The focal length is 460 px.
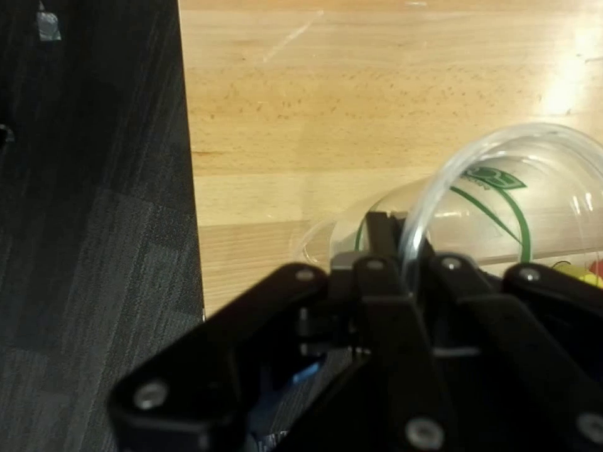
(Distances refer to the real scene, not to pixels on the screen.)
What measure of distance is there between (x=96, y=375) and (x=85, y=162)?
0.618 m

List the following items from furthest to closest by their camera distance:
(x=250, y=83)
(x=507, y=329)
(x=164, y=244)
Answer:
1. (x=164, y=244)
2. (x=250, y=83)
3. (x=507, y=329)

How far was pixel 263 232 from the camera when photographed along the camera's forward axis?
15.94 inches

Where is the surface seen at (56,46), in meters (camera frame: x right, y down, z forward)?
(-0.606, -0.446, 1.159)

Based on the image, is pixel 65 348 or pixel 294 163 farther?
pixel 65 348

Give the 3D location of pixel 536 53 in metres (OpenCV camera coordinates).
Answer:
(0.207, -0.153, 0.395)

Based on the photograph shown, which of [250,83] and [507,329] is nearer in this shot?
[507,329]

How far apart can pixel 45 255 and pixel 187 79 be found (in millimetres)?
1099

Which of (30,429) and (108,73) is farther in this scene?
(30,429)

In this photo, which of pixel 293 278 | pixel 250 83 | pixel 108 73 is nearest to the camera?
pixel 293 278

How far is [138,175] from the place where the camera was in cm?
124.8

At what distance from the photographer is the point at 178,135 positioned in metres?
1.235

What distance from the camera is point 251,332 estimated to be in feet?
0.335

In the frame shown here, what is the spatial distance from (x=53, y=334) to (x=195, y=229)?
0.499 metres

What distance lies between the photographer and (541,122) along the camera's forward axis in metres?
0.410

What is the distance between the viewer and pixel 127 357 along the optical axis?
53.88 inches

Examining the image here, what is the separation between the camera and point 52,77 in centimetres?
117.3

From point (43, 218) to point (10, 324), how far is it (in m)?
0.319

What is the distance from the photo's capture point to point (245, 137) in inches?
15.15

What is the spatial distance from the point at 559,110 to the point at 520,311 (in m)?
0.383

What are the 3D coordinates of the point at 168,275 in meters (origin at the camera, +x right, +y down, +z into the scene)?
(-0.378, 0.140, 1.322)

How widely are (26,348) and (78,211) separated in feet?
1.399

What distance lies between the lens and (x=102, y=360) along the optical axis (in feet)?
4.465
